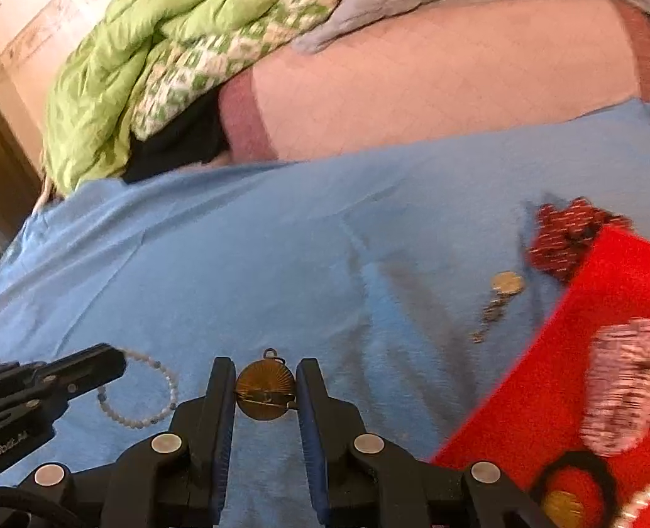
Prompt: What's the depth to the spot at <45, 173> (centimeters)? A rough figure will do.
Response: approximately 75 centimeters

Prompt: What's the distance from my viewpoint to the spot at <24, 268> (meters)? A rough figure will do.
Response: approximately 0.56 meters

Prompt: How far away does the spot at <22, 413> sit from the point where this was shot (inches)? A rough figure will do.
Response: approximately 5 inches

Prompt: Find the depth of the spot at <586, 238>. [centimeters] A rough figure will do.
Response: approximately 26 centimeters

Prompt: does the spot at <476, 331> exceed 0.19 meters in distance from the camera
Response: yes

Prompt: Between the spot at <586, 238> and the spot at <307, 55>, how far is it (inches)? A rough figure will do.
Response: approximately 19 inches

